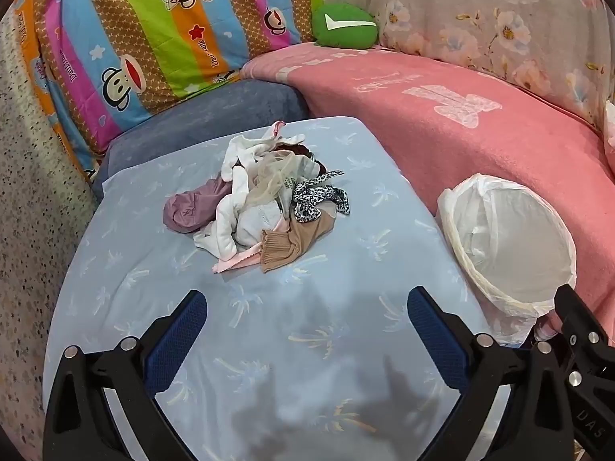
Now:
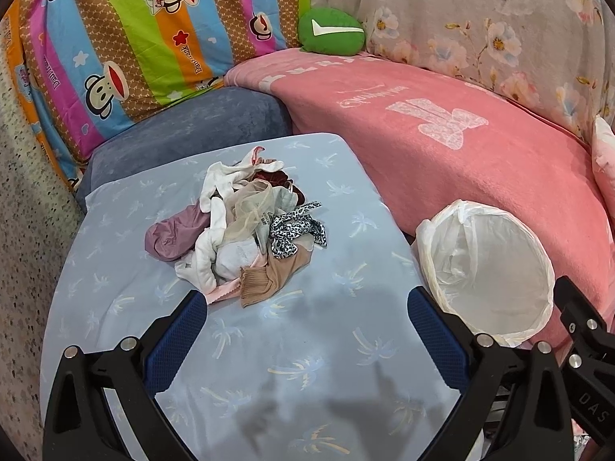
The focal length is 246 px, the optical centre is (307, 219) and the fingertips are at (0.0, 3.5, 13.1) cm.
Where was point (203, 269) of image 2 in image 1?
[223, 233]
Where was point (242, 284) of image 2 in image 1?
[264, 248]
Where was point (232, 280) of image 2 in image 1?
[253, 245]
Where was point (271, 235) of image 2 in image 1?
[294, 200]
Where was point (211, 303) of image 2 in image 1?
[230, 270]
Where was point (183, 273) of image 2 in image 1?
[202, 242]
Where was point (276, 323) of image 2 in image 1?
[299, 288]
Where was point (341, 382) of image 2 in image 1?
[366, 350]
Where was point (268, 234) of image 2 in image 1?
[291, 199]
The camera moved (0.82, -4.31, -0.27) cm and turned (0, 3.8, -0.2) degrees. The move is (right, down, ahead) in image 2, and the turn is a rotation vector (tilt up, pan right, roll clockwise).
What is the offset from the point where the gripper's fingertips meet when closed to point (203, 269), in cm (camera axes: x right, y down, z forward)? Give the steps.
Same point in image 1: (223, 233)
Lens distortion: too large to triangulate
Depth ≈ 26.7 cm
Right of the camera ≈ -12.3 cm
Down from the camera ≈ 5.9 cm
From the fingertips = (right, down, depth) − fingertips = (-12.3, 5.9, 26.7) − (0.0, 3.5, 13.1) = (-12.3, 2.4, 13.6) cm
Is that point where the fingertips would close? no
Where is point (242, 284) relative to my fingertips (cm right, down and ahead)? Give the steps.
Same point in image 1: (264, 248)
Lens distortion: too large to triangulate
Depth ≈ 27.0 cm
Right of the camera ≈ -7.5 cm
Down from the camera ≈ 7.5 cm
From the fingertips = (right, down, depth) − fingertips = (-7.5, 7.5, 27.0) − (0.0, 3.5, 13.1) = (-7.5, 4.0, 13.9) cm
Is that point where the fingertips would close? no
